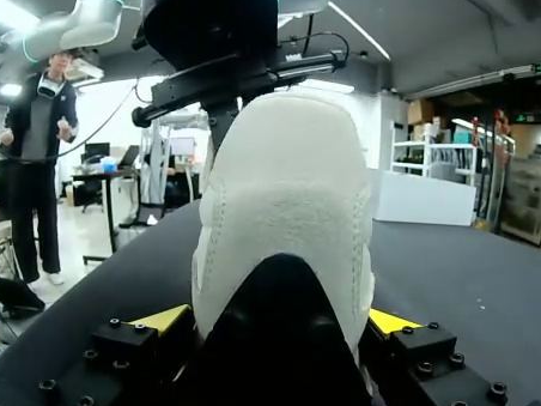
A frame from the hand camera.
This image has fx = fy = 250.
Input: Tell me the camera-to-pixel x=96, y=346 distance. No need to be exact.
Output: ~2 in
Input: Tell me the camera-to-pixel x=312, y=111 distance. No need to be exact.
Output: ~3 in
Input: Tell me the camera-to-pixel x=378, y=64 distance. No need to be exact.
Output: ~178 in
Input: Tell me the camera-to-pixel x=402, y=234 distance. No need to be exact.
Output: ~15 in
